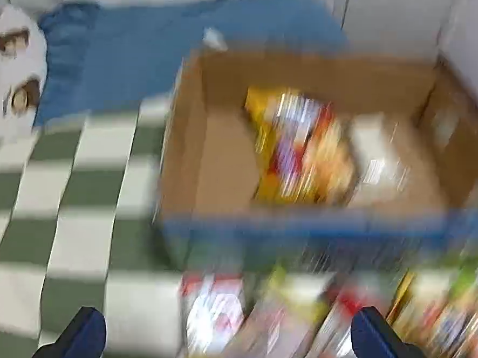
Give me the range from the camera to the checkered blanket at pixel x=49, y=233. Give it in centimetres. 33.6 cm
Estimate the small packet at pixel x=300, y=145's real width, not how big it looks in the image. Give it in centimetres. 10.8 cm
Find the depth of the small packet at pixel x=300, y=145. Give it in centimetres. 34.4 cm
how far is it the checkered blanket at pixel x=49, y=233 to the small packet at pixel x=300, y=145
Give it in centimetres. 29.4 cm
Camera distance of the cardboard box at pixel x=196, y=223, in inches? 8.5 in
